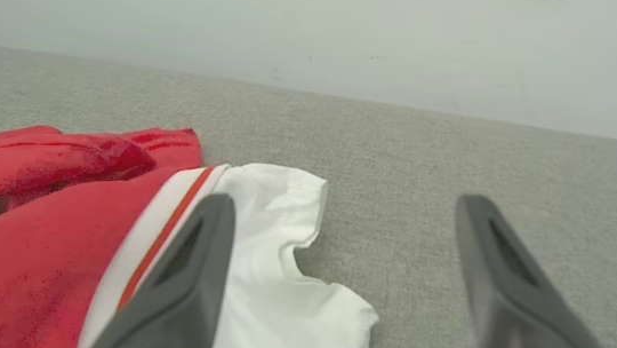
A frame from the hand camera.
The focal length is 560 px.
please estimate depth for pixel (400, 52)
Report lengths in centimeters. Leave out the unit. 59.4
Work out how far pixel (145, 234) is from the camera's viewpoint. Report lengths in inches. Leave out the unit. 8.5
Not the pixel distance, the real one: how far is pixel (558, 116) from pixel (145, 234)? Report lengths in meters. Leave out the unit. 0.512
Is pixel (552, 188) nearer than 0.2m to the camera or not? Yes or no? no
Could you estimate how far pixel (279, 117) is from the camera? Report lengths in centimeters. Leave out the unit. 40.6
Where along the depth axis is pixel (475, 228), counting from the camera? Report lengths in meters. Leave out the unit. 0.094
